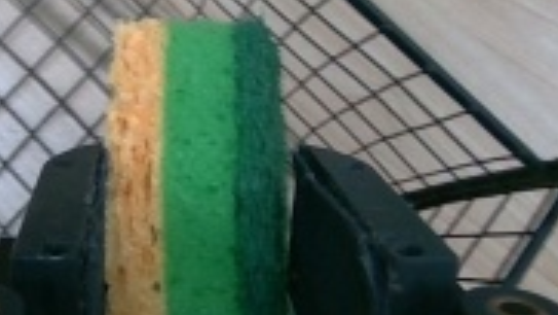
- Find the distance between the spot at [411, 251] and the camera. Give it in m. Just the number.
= 0.08
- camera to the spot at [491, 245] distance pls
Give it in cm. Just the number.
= 23
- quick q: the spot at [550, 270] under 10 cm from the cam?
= no
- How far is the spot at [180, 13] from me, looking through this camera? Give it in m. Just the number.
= 0.21
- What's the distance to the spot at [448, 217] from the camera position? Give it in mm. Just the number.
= 230
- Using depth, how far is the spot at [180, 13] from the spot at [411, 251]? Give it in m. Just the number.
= 0.15
